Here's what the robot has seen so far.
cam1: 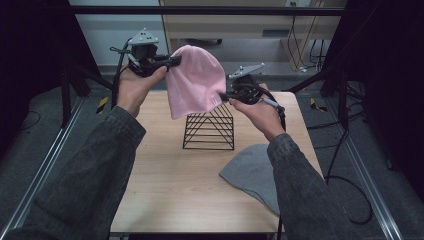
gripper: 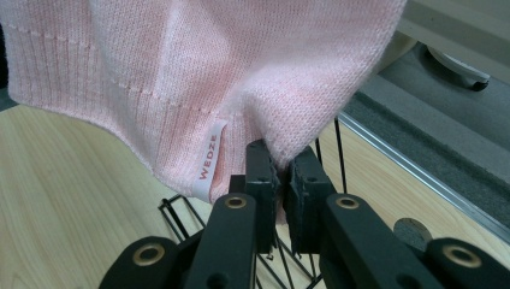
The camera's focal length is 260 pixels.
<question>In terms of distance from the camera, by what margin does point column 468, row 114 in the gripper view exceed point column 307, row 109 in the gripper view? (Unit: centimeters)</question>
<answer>122.1 cm</answer>
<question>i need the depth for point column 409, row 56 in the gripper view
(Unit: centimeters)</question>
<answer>159.5 cm</answer>
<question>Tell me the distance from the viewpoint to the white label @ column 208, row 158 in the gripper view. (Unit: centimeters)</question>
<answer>13.3 cm</answer>
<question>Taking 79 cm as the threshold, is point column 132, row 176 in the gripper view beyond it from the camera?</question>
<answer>no</answer>
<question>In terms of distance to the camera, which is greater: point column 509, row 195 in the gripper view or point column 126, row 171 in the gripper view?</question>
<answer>point column 509, row 195 in the gripper view</answer>
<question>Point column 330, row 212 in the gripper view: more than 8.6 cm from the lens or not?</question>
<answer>no</answer>
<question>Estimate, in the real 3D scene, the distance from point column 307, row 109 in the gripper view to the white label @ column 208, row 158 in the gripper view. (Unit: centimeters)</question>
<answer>6.4 cm</answer>
